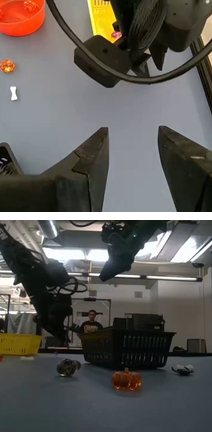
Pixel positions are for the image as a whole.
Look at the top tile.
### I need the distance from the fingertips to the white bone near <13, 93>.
Roughly 11.1 in

